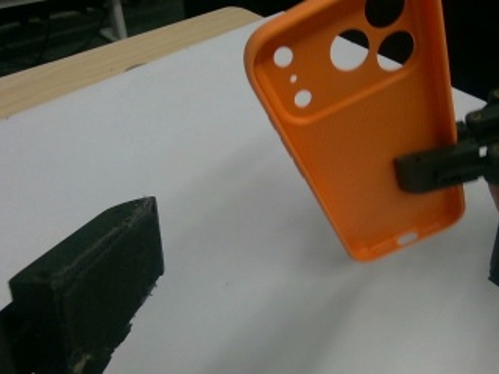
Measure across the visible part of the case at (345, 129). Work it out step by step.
Actual span ≈ 8.3 cm
Edges: (281, 137), (453, 117)
Span in the image = sqrt((453 - 281)^2 + (137 - 117)^2) = 173 px
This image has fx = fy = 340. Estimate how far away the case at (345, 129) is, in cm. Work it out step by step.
Depth = focal length * actual span / span in the image = 340 * 8.3 / 173 = 16.3 cm
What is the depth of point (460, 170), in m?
0.17
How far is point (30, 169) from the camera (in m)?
0.25
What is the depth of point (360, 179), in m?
0.18
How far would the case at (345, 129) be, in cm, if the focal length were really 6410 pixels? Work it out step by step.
Depth = focal length * actual span / span in the image = 6410 * 8.3 / 173 = 307.5 cm
